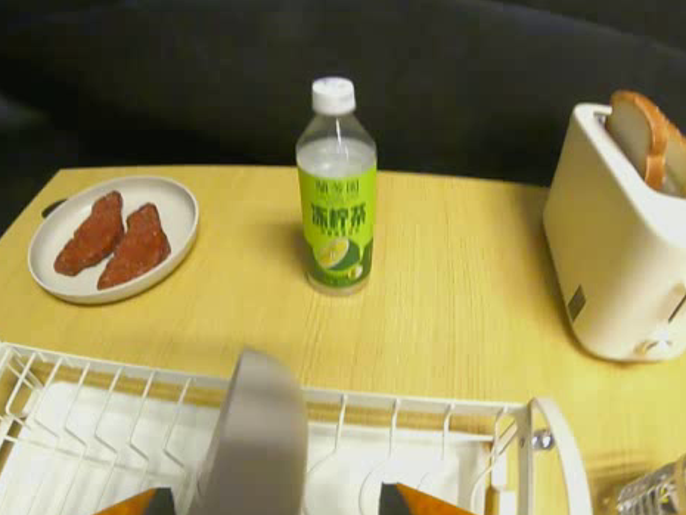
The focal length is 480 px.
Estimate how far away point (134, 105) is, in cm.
55.0
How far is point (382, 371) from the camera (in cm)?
36.8
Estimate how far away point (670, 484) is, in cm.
19.7
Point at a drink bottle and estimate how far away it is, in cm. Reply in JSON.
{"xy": [338, 186], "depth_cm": 32.7}
